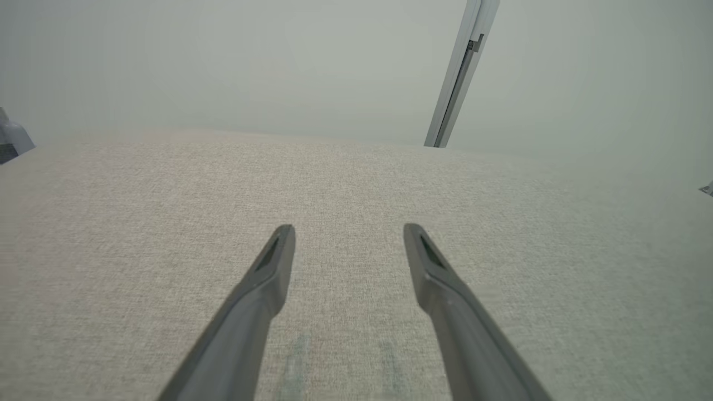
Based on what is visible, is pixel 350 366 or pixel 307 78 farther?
pixel 307 78

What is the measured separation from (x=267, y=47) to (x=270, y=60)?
0.083 feet

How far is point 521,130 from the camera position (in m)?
0.696

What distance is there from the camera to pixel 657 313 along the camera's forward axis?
19.2 cm

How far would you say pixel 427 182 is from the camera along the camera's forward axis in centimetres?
29.6

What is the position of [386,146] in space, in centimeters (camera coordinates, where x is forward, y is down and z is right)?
(37.8, -9.4, 4.2)

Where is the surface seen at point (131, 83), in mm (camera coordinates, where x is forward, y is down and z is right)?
(536, -269, -462)

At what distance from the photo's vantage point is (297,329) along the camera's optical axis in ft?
0.501

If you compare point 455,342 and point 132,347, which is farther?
point 132,347

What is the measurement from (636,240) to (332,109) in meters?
0.558

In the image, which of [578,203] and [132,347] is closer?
[132,347]

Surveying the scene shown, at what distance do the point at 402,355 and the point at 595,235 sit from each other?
0.242m

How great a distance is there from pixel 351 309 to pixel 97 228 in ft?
0.643

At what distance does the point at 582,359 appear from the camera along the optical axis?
159 mm

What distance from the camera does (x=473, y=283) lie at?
19.2cm

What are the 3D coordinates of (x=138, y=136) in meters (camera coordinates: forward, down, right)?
(0.324, -0.096, -0.267)

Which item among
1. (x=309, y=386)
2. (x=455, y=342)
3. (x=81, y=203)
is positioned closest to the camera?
(x=455, y=342)

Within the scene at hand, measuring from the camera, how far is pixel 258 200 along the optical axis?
0.236 meters

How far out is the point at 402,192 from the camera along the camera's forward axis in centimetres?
27.1

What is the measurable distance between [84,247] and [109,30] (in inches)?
21.46

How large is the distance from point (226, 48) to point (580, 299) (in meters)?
0.657

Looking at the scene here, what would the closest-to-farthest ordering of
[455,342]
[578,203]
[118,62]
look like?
[455,342]
[578,203]
[118,62]

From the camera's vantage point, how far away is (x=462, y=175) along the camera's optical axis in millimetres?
322
